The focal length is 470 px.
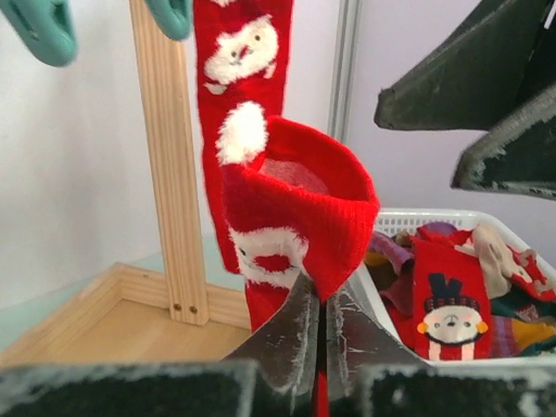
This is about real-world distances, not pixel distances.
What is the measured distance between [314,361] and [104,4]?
610 millimetres

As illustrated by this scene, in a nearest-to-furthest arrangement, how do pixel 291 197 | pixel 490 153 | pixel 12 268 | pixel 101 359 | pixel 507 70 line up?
1. pixel 291 197
2. pixel 490 153
3. pixel 507 70
4. pixel 101 359
5. pixel 12 268

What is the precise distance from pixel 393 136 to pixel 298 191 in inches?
32.28

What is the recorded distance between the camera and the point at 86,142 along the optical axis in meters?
0.629

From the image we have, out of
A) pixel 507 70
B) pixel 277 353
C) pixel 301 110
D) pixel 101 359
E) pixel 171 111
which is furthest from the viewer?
pixel 301 110

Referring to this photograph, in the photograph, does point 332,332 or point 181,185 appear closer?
point 332,332

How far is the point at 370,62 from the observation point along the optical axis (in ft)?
2.909

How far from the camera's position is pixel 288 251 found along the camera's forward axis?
0.123m

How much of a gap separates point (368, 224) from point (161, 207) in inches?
18.31

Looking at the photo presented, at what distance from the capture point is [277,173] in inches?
5.50

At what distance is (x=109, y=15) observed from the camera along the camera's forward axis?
0.594 meters

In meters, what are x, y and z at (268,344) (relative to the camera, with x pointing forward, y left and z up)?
(0.086, 0.002, -0.025)

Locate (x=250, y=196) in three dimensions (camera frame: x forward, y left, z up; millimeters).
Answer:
(122, 7, 3)

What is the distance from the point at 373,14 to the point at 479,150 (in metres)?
0.805

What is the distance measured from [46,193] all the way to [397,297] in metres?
0.451

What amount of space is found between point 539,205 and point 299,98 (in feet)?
1.516

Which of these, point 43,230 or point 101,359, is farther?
point 43,230

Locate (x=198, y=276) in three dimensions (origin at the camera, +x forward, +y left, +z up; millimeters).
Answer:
(578, 95, -83)

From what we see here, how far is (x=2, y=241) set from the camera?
60.0cm

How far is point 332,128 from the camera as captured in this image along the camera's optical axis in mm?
960

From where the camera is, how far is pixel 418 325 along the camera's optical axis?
48.7 centimetres

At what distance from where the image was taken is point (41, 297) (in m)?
0.656

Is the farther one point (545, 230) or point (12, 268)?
point (545, 230)
